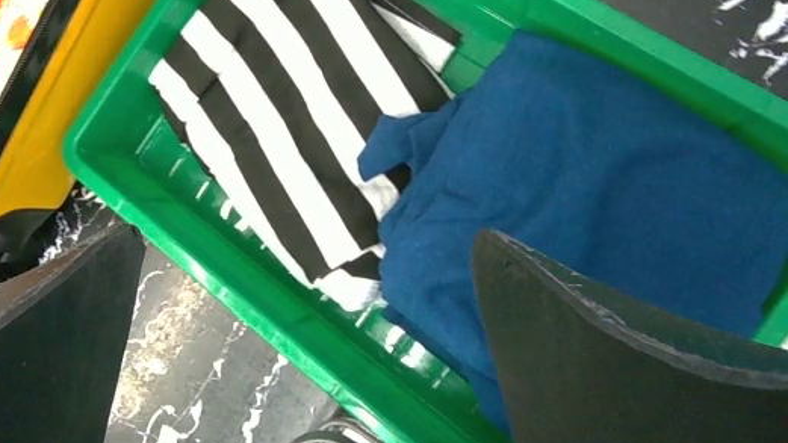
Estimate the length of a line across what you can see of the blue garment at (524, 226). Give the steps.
Real size ≈ 19.2 cm
Edge pixels: (381, 283), (740, 142)
Size in pixels = √((740 - 381)² + (283 - 142)²) = 386 px
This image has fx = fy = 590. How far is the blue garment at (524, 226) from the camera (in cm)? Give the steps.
Distance = focal length × real size / size in pixels = 590 × 19.2 / 386 = 29.3 cm
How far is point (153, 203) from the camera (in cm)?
37.5
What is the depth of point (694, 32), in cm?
33.9
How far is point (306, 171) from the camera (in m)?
0.358
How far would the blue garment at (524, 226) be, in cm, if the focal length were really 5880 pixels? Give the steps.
Distance = focal length × real size / size in pixels = 5880 × 19.2 / 386 = 292.5 cm
